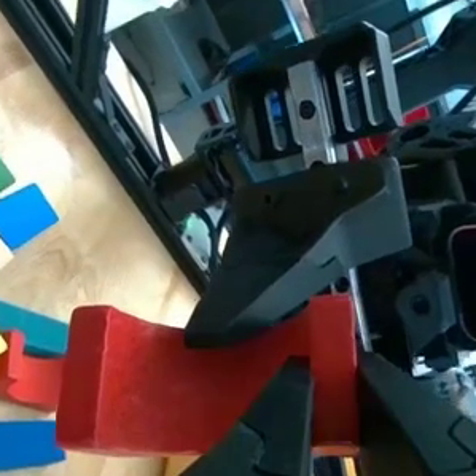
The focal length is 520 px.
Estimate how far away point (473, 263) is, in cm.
18.4
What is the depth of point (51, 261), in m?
0.381
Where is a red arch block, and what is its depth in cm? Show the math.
Location: (156, 395)
Endpoints: (64, 375), (354, 375)
Size in pixels = 354 - 64 = 290 px
Actual size ≈ 6.1 cm
Depth = focal length * actual size / size in pixels = 520 * 6.1 / 290 = 10.9 cm
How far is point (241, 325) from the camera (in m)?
0.118
